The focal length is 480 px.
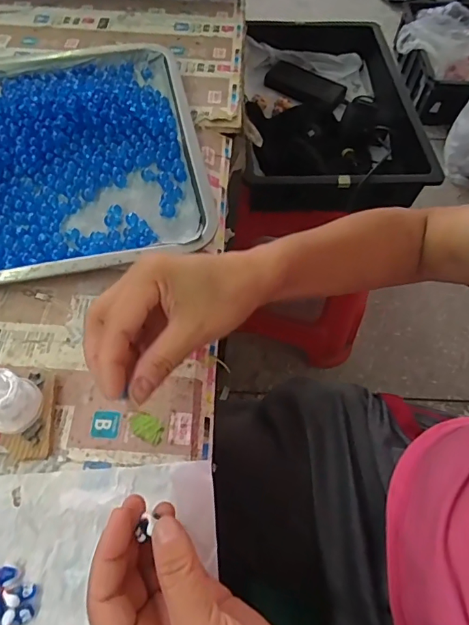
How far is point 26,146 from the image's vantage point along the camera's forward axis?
0.457 metres

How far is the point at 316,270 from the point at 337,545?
0.792 feet

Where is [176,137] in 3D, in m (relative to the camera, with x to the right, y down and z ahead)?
(-0.062, -0.183, 0.479)

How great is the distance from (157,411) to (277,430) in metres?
0.181

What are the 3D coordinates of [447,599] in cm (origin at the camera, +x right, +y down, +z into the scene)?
(14.5, 19.5, 34.8)

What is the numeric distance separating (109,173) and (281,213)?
0.385m

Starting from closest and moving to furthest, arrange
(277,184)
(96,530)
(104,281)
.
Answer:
1. (96,530)
2. (104,281)
3. (277,184)

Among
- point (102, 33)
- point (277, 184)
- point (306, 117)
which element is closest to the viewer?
point (102, 33)

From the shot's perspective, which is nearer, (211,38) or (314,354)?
(211,38)

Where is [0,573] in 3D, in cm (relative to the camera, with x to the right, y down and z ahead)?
(-14.7, 16.2, 30.4)

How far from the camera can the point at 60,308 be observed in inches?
15.69

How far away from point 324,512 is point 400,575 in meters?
0.081

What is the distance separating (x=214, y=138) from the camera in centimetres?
51.2

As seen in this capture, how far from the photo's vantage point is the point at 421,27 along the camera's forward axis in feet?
5.001

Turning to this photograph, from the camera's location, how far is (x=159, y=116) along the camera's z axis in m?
0.489

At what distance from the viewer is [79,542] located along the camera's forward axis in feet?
1.047

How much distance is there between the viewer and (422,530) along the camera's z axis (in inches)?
14.99

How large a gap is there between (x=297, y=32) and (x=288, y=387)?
754 millimetres

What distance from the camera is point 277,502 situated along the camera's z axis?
48.7 centimetres

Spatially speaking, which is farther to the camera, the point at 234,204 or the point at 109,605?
the point at 234,204

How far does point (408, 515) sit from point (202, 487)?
174 millimetres

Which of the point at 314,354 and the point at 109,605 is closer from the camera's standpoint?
the point at 109,605

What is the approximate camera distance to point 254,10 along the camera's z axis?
82.49 inches
